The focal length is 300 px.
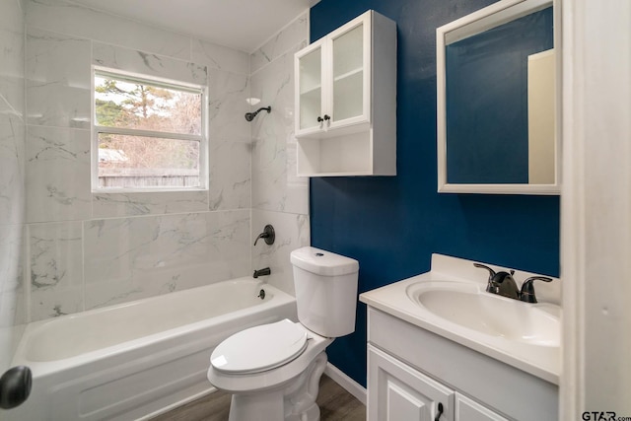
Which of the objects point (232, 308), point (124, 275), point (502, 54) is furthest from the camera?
point (232, 308)

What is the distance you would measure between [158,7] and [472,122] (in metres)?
2.12

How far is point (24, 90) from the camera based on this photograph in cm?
179

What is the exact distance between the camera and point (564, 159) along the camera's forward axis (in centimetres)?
48

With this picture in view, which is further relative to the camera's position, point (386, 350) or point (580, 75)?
point (386, 350)

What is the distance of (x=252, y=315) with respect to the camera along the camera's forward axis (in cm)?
201

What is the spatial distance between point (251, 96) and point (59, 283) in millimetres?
2013

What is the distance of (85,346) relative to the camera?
2.01 metres

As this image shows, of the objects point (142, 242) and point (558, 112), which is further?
point (142, 242)

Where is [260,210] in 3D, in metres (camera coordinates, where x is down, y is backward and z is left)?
(0.00, -2.67, 0.48)

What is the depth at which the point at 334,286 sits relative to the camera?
1604mm

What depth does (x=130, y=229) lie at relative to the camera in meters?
2.22

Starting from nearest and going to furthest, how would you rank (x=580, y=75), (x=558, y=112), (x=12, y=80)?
(x=580, y=75) < (x=558, y=112) < (x=12, y=80)

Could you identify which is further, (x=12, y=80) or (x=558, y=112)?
(x=12, y=80)

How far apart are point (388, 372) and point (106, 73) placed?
2.57 m

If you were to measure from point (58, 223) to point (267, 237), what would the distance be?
139cm

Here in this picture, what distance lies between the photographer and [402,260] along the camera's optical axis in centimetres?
155

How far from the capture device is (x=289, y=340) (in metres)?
1.55

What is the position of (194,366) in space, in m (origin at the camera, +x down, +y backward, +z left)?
(0.93, -1.80, 0.72)

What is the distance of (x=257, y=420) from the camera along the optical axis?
4.57ft

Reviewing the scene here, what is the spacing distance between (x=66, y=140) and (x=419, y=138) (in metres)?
2.18

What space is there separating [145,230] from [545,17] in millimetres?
2540

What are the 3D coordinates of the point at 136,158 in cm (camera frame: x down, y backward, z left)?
(-40, -231, 136)
